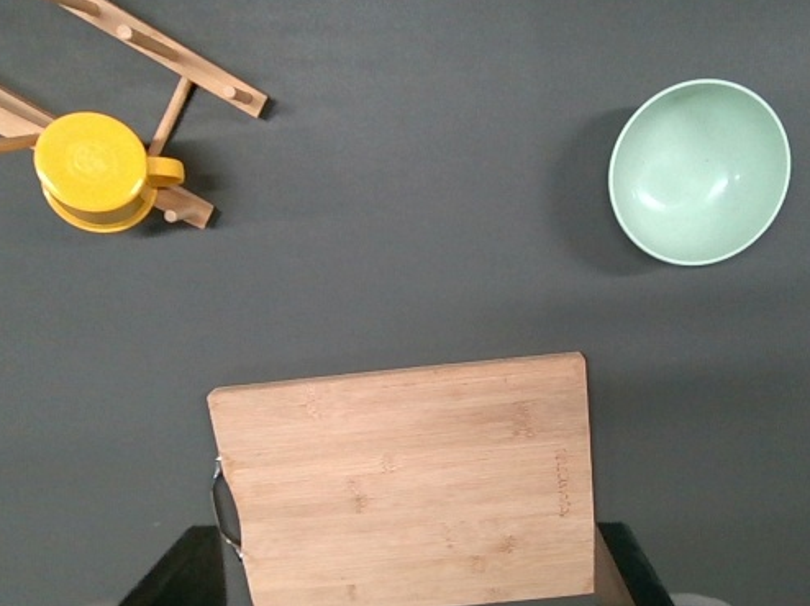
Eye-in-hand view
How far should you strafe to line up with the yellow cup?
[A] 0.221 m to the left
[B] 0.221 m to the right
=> A
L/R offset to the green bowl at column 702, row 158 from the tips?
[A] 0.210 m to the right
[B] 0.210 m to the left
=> A
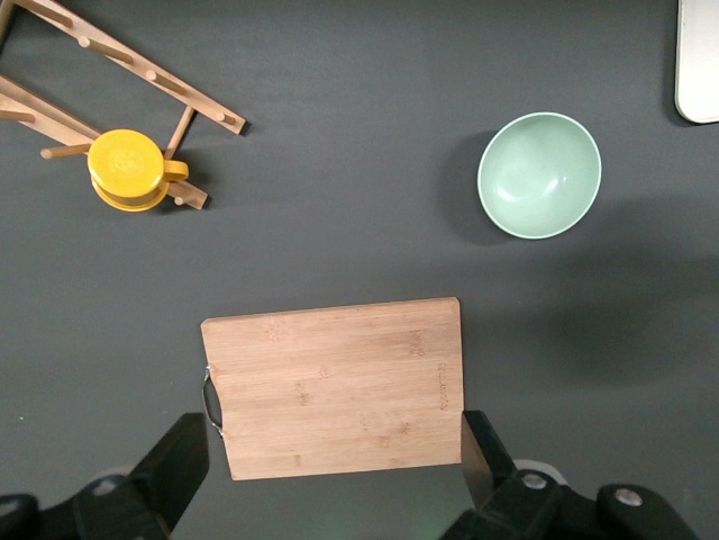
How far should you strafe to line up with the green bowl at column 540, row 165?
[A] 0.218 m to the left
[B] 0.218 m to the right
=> B
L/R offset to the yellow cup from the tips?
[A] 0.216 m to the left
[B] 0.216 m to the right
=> A
